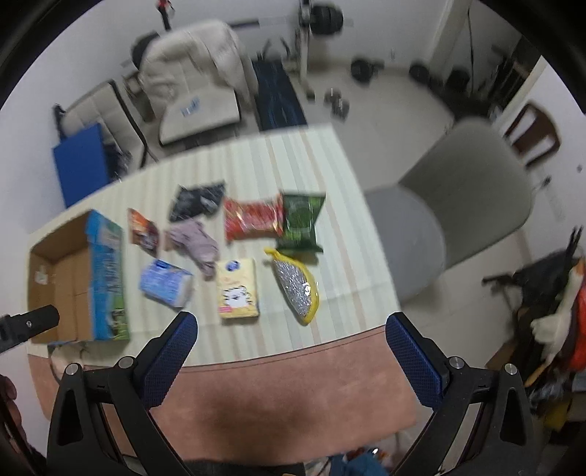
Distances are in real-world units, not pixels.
Operator: How far is the spot at pixel [370, 301] away from the spot at pixel [372, 171]? Tell me briefly.
Robot: About 1.107m.
Operator: How far is the spot at pixel [207, 356] away from the spot at pixel [255, 189]? Tell me briefly.
Robot: About 0.312m.
Operator: How far is the spot at pixel [286, 80] away from the spot at pixel [264, 188]? Tell me briefly.
Robot: About 1.360m.
Operator: How far from the camera would you say the spot at pixel [264, 188] is? Tell me briefly.
Robot: Close to 0.411m.
